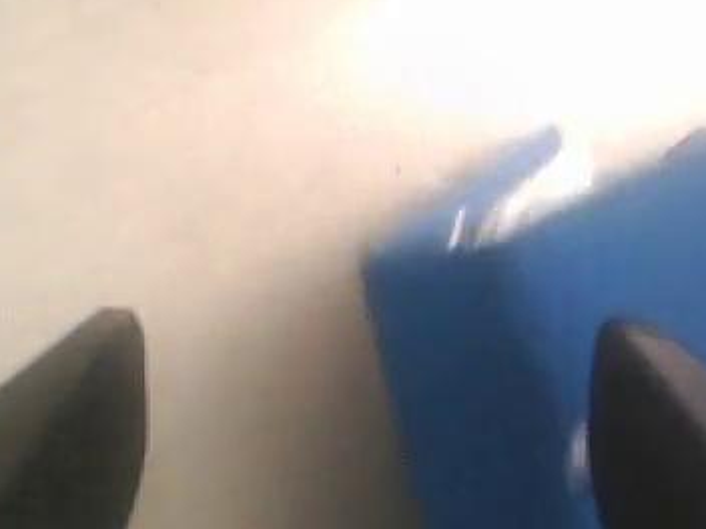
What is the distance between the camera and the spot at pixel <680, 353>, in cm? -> 11.1 cm
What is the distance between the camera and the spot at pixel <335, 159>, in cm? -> 21.1 cm
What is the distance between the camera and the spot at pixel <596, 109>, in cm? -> 30.3 cm
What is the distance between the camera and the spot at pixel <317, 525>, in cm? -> 19.0 cm
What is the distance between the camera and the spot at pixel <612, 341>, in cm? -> 12.0 cm
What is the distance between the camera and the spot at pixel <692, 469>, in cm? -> 9.6 cm
